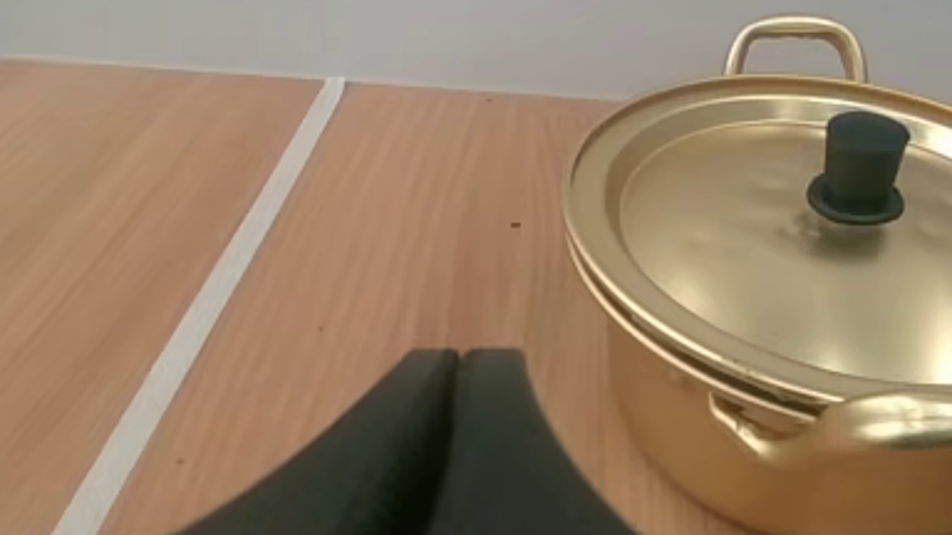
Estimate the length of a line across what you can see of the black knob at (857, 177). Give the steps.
Physical size ~ 3.2 cm
Edge pixels: (854, 224), (862, 113)
Apparent size = sqrt((862 - 854)**2 + (224 - 113)**2) = 111 px
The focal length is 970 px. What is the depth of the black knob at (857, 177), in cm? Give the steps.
Depth = focal length * physical size / apparent size = 970 * 3.2 / 111 = 28.0 cm
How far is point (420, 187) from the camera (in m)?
0.419
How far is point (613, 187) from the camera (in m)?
0.297
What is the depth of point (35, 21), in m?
0.494
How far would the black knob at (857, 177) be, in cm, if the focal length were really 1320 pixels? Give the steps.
Depth = focal length * physical size / apparent size = 1320 * 3.2 / 111 = 38.1 cm
